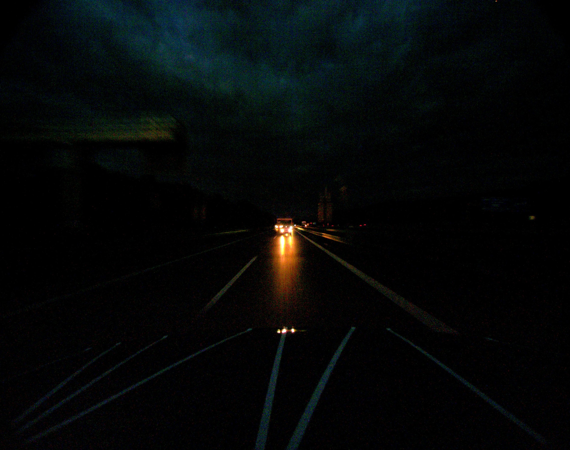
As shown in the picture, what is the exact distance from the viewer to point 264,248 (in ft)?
46.8

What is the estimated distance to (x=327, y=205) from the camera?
24851 millimetres

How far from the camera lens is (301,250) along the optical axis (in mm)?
12506

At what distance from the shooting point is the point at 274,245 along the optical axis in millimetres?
16048

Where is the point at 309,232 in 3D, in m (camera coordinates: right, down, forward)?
(3.22, 0.69, 27.32)

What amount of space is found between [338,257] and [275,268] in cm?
358

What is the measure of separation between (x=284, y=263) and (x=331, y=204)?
58.2ft

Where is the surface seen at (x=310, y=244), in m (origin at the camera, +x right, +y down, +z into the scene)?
(1.97, 1.38, 15.86)

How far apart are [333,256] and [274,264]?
3.15 meters

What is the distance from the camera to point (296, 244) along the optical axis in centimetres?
1675

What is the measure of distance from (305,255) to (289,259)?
150 centimetres

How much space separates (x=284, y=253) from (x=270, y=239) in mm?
11484

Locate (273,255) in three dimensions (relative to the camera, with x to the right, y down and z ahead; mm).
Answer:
(-700, 1527, 10936)

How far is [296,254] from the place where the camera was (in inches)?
423

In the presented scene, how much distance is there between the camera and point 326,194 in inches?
963

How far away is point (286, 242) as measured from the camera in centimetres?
1797

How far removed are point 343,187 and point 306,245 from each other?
4940mm

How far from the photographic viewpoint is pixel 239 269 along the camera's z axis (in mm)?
7548
